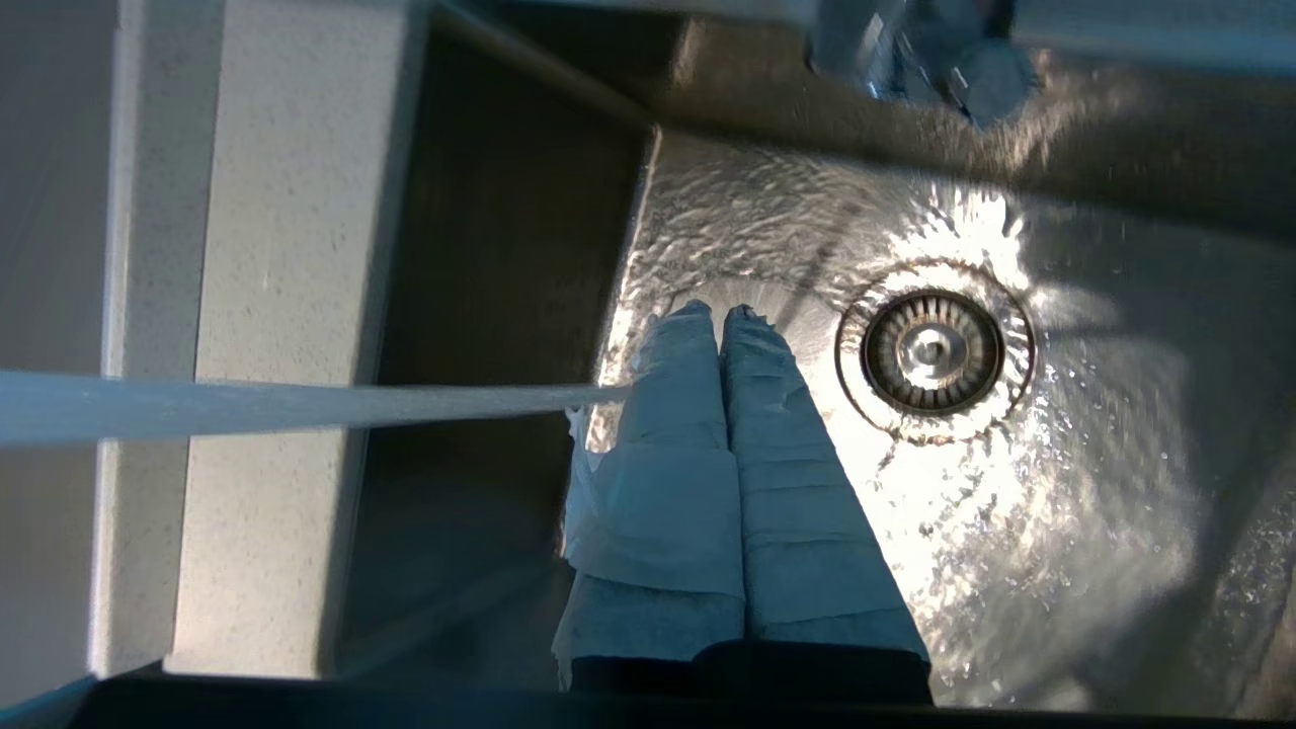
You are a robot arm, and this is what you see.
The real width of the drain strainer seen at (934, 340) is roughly 11.4 cm.
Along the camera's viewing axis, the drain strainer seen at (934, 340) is 41.4 cm out.
